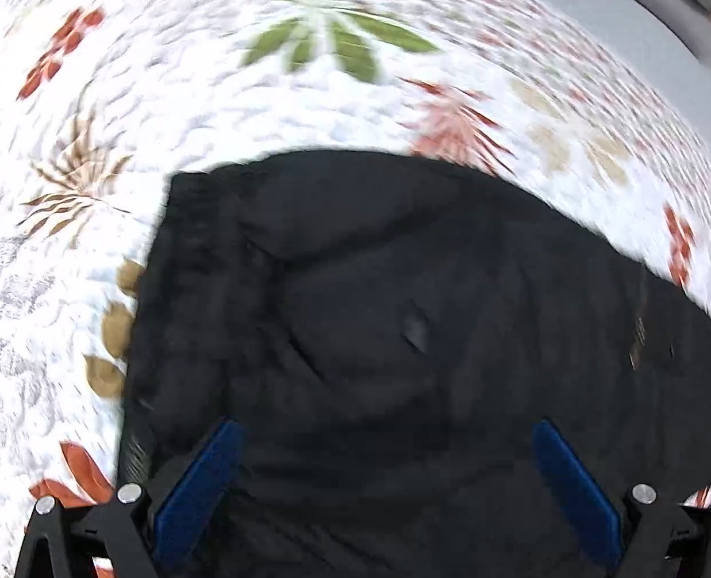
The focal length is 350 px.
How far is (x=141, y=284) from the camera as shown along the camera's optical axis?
146 mm

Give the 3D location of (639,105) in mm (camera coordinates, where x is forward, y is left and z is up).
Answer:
(245, -290, 208)

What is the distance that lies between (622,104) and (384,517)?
1.311 feet

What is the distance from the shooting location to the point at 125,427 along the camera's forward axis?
0.445 feet

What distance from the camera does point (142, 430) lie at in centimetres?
13.6

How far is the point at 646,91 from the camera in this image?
254 millimetres

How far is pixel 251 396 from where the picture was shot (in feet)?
0.50

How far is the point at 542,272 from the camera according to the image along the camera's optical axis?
0.645 feet

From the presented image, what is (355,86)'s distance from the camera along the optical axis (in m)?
0.18

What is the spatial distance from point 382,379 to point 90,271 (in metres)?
0.16

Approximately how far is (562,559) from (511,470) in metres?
0.09

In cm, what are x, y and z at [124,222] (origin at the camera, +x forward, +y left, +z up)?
(14.8, 11.6, 3.6)

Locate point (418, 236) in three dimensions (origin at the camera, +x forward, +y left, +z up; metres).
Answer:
(0.179, -0.032, 0.027)

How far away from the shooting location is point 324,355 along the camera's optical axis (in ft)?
0.53

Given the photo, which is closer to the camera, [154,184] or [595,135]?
[154,184]

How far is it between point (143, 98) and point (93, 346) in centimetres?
13.7

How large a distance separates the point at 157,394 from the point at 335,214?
0.12 m

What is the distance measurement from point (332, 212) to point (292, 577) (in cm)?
19.2

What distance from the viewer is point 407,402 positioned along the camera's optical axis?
167mm

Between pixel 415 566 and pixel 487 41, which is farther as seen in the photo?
pixel 487 41
